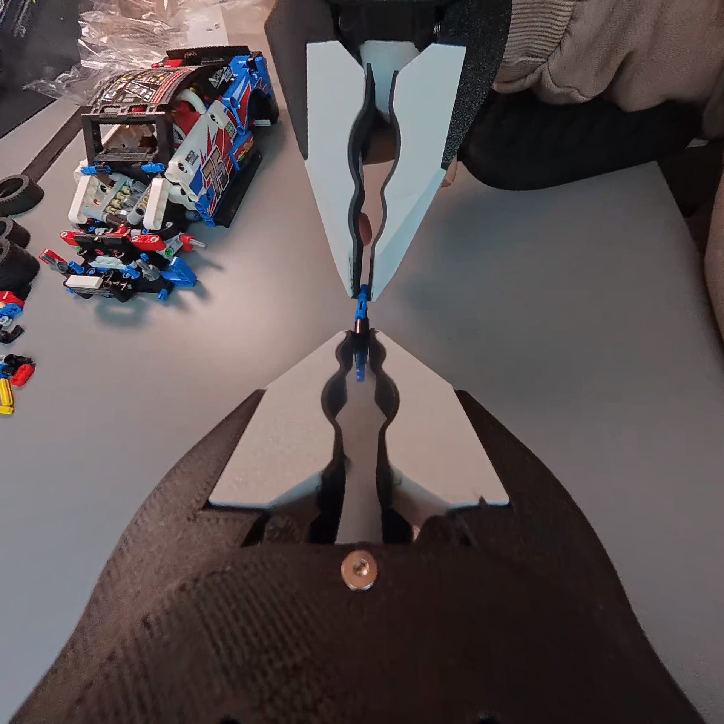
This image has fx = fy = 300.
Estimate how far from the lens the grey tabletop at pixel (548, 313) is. 19.2 centimetres.
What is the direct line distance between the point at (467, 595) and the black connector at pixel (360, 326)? 11.3 centimetres.
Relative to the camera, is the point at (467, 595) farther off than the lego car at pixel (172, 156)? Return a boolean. False
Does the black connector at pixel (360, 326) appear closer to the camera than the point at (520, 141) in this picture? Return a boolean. True
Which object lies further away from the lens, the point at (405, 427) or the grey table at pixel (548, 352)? The grey table at pixel (548, 352).
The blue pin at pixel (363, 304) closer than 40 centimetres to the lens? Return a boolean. True
